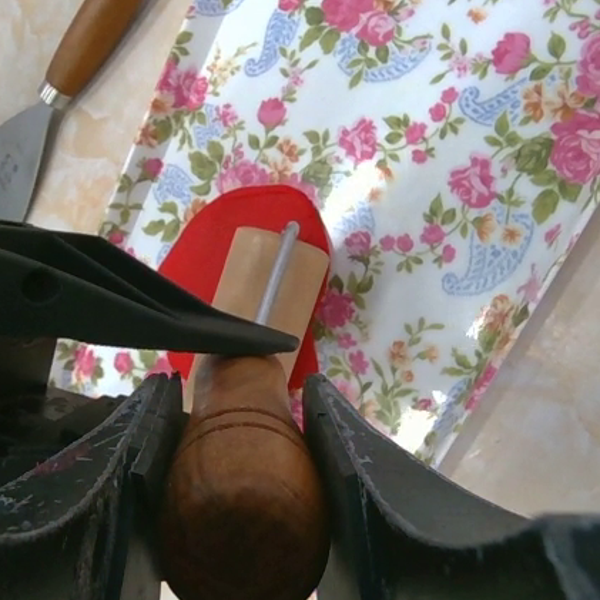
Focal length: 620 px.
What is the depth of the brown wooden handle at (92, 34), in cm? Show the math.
Actual span: about 2.6 cm
Opposite edges: (73, 21), (113, 48)
Span in pixels = sqrt((113 - 73)^2 + (48 - 21)^2) = 48 px
Distance = focal length * actual span / span in pixels = 620 * 2.6 / 48 = 33.6 cm
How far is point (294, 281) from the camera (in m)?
0.24
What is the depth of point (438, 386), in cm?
24.3
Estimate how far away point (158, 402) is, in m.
0.12
